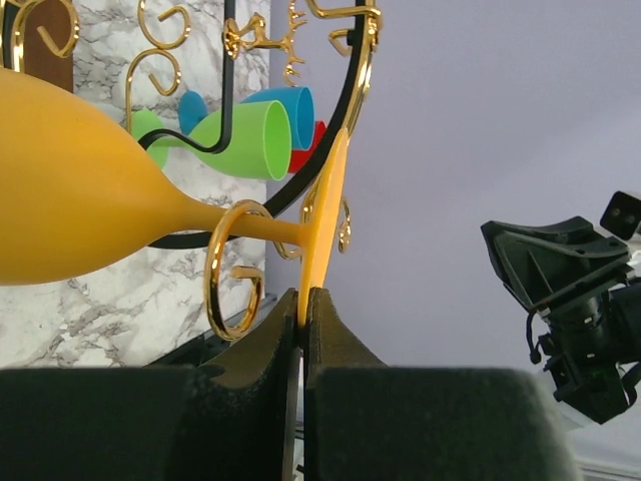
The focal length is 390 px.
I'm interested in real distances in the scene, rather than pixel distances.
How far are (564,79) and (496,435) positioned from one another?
840 mm

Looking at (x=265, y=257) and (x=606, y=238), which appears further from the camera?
(x=265, y=257)

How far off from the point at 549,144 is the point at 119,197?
77.0cm

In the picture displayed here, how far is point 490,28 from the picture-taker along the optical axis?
28.39 inches

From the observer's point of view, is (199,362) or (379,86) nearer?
(199,362)

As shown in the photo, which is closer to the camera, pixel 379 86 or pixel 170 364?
pixel 170 364

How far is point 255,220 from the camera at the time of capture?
140 mm

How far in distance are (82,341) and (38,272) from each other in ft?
1.020

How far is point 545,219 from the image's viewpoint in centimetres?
72.5

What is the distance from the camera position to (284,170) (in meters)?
0.452

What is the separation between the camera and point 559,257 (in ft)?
1.166

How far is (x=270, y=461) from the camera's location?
66 mm

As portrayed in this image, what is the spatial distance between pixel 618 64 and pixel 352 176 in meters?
0.500

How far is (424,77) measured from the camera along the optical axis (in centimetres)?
76.2

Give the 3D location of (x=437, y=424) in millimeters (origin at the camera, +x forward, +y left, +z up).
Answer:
(31, -9, -14)

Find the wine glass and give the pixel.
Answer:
(70,201)

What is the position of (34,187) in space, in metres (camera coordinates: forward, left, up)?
(0.114, 0.085, 0.017)

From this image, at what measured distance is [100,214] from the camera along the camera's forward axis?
0.126 metres
